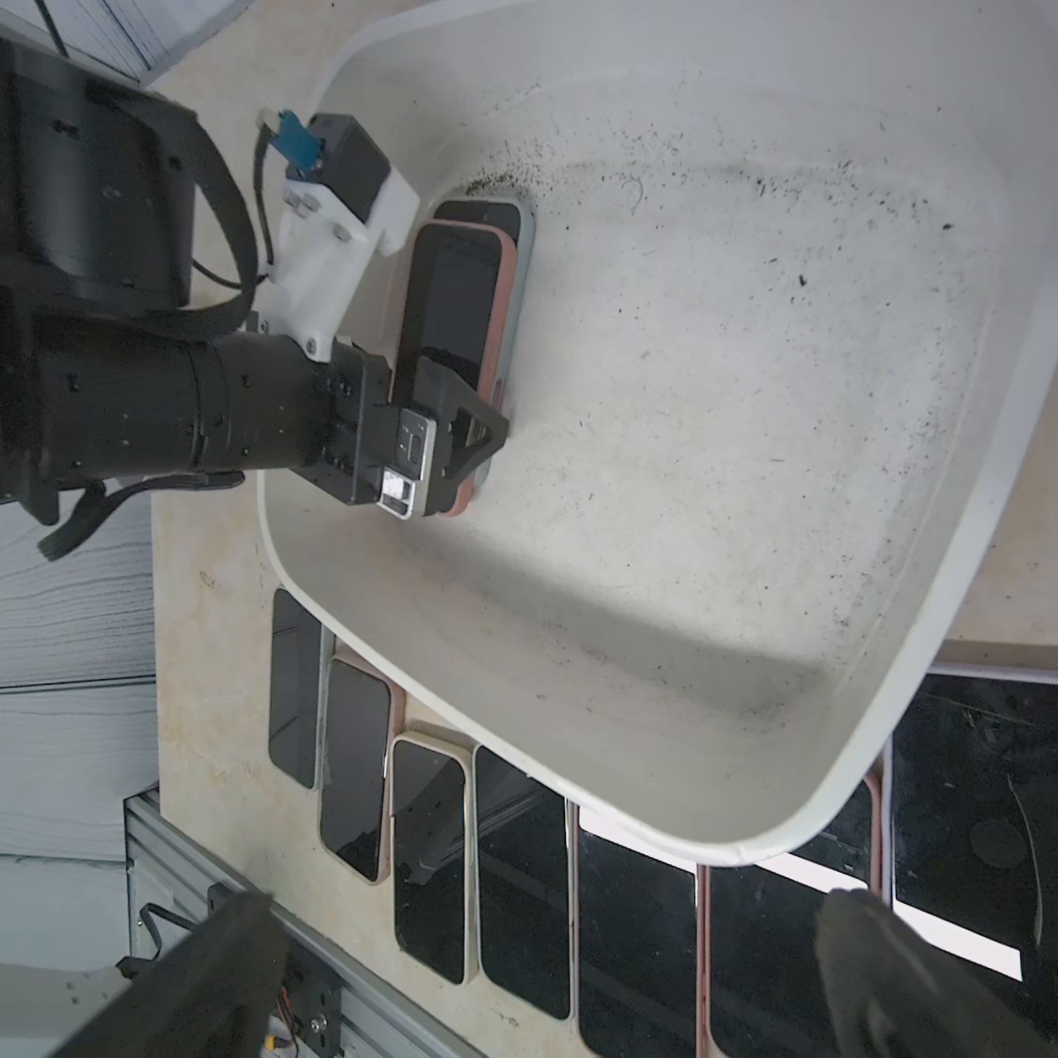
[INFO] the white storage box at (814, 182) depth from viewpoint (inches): 9.6
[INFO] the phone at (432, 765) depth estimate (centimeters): 40.6
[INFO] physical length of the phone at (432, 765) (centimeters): 15.9
